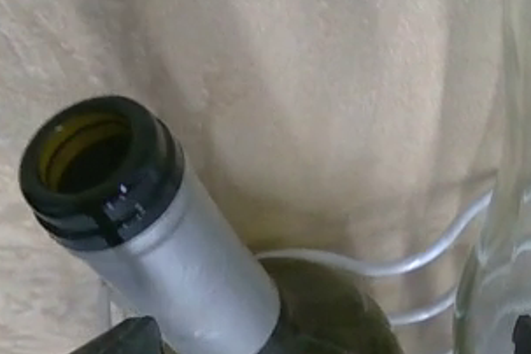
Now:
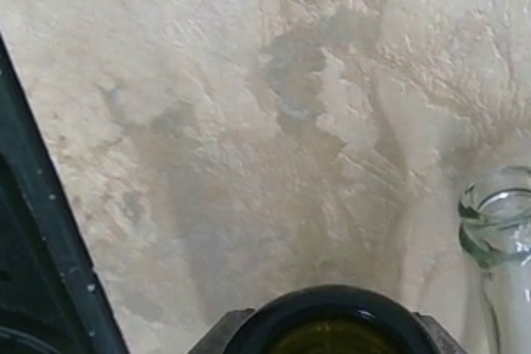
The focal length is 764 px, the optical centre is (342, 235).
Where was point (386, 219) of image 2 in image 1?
[110, 33]
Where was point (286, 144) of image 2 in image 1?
out of view
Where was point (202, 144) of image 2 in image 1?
out of view
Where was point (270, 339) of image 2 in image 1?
on the gripper
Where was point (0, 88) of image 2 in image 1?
out of view
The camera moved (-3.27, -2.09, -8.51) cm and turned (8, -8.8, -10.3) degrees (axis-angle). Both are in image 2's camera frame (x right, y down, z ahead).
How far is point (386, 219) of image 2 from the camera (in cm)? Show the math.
Match in image 1: (110, 33)
Lens distortion: small
Corrected for the turn = (110, 33) rotated by (-8, 8.8, 10.3) degrees = (265, 122)
Parallax in x = 265 − 386 = -121 px
Pixels from centre = 265 − 342 = -77 px
Depth = (focal length × move right − pixels from centre × move ahead) / parallax = (764 × (-3.27) − (-77) × (-8.51)) / (-121) = (-2498.28 − 655.27) / (-121) = -3153.55 / (-121) = 26.1 cm
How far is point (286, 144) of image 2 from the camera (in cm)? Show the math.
Match in image 1: out of view, so can't triangulate
Depth ≈ 23.5 cm
